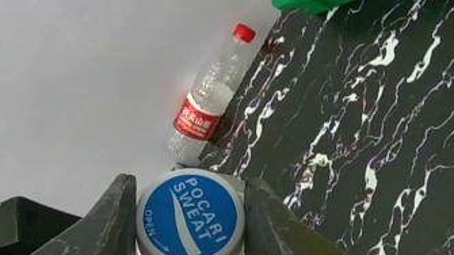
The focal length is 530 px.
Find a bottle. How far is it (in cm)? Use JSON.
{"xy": [216, 84], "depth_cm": 82.2}
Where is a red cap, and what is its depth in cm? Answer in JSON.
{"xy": [243, 33], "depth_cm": 79.0}
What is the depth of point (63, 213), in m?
0.241
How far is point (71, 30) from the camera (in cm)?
75.2
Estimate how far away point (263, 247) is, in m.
0.097
